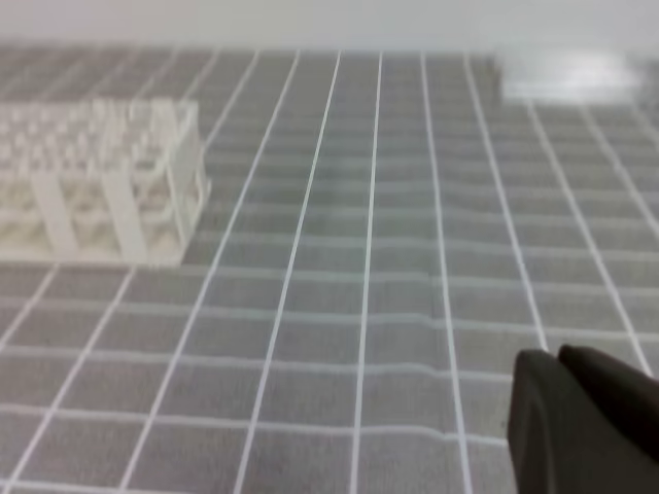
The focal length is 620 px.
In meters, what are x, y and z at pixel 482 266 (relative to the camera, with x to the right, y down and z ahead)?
(0.100, 0.001, 0.384)

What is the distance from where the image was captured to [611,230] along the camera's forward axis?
41.6 centimetres

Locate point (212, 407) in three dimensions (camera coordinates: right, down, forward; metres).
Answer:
(-0.050, 0.067, 0.295)

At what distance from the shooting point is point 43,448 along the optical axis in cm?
27.7

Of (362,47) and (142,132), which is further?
(362,47)

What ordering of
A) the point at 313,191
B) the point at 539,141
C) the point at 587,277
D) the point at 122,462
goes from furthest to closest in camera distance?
1. the point at 539,141
2. the point at 313,191
3. the point at 587,277
4. the point at 122,462

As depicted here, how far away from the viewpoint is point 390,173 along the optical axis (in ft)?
1.583

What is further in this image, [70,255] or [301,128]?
[301,128]

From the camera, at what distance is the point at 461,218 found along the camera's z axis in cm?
42.9

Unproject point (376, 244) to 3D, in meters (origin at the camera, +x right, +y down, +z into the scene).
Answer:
(0.037, -0.013, 0.404)

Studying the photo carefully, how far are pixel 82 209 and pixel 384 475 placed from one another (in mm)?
233

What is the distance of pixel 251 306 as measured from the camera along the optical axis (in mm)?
355

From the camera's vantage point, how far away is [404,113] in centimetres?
57.9

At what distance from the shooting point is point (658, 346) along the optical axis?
326mm

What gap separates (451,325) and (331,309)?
0.218 feet

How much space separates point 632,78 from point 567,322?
16.47 inches

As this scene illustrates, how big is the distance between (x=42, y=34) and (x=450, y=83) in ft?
1.641

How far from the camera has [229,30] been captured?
74.5 centimetres

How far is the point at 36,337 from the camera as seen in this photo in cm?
33.5

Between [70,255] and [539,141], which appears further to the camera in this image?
[539,141]

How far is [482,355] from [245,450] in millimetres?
129

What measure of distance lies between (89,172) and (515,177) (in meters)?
0.304

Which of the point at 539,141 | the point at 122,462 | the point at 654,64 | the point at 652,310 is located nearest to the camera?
the point at 122,462
